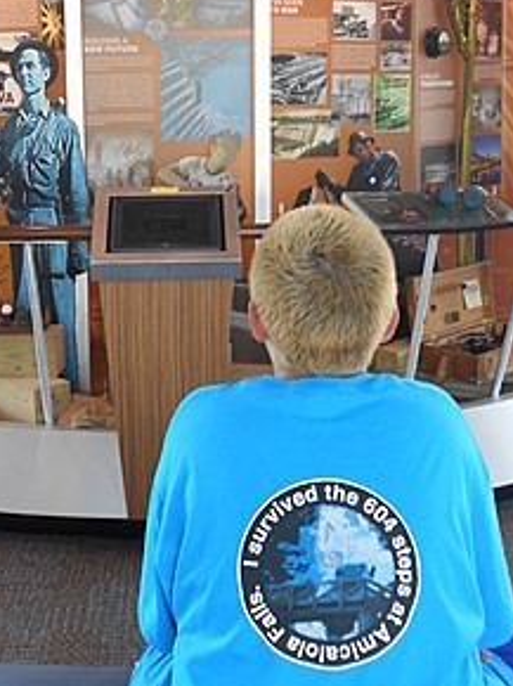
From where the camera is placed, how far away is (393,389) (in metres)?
1.77

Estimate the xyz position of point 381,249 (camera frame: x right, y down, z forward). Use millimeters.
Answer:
(194, -146, 1856)

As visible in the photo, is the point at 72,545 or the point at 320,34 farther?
the point at 320,34

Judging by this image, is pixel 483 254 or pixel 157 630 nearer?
pixel 157 630

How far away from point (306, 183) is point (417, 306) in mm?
1200

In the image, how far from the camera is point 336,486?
1.69m

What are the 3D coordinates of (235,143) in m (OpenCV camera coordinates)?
(-0.09, -0.84, 4.94)

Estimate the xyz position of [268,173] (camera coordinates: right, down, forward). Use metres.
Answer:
(0.05, -0.70, 4.88)

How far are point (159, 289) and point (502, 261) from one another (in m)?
3.17

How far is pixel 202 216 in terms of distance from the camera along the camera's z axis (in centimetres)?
371

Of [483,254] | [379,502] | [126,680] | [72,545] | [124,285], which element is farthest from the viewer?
[483,254]

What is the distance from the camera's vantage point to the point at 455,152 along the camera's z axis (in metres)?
6.12

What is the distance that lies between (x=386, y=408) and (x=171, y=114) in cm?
340

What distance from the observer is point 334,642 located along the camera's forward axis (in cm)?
169

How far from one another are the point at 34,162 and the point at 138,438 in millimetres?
1660

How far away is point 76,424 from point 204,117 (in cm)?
140

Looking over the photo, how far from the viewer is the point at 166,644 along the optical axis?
1935 mm

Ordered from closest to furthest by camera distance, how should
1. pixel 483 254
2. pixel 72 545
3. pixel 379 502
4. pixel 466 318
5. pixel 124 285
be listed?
1. pixel 379 502
2. pixel 124 285
3. pixel 72 545
4. pixel 466 318
5. pixel 483 254

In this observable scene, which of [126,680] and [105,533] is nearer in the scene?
[126,680]

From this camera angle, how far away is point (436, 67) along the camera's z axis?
19.4 feet

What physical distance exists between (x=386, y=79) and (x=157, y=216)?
237cm

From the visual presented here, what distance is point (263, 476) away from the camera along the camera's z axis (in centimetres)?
170

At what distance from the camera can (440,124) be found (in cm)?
601
